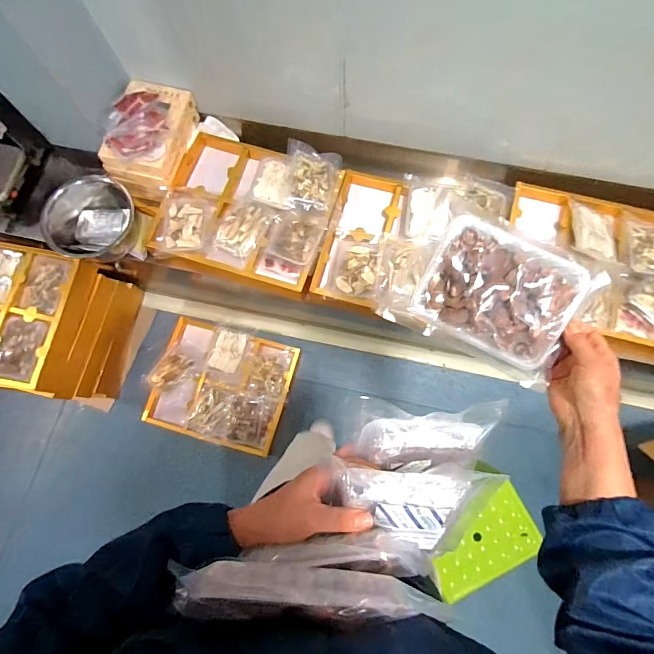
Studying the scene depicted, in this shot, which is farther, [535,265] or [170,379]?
[170,379]

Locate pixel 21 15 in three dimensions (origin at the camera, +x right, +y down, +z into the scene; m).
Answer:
(-0.601, -0.609, 0.813)

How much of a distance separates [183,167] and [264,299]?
47.6 cm

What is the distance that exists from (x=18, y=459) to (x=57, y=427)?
141 mm

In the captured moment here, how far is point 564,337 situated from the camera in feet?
1.356

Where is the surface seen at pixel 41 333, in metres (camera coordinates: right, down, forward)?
(-0.742, 0.020, 1.011)

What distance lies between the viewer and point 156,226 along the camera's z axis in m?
1.032

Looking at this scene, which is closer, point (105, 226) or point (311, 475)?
point (311, 475)

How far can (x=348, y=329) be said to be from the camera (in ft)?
4.535

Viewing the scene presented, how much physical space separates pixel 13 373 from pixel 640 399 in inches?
74.29

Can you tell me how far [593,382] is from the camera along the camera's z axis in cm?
38.0

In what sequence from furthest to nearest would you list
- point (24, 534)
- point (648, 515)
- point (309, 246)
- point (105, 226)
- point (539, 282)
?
point (24, 534), point (105, 226), point (309, 246), point (539, 282), point (648, 515)

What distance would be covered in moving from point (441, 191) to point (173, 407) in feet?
3.425

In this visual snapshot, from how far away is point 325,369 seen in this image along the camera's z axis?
4.439 feet

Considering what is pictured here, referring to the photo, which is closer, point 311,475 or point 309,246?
point 311,475

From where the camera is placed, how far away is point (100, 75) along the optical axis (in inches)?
38.39

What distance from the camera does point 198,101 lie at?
1.092 meters

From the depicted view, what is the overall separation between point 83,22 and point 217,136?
13.82 inches

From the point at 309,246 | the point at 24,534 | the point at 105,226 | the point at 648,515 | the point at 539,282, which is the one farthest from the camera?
the point at 24,534

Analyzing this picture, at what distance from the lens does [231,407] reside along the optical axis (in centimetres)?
122.8

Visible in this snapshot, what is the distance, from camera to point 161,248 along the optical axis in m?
1.006

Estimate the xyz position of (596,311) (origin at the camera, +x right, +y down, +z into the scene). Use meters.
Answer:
(0.654, -0.036, 0.904)

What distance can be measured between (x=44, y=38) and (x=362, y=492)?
111.3 centimetres
